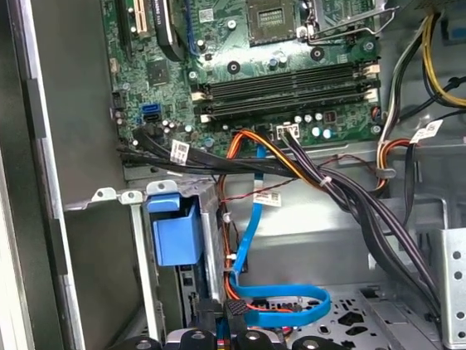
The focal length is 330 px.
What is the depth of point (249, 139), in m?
0.29
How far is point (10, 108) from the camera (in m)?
0.17
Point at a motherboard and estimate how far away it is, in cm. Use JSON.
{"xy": [212, 60], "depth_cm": 30.8}
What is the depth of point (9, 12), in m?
0.17
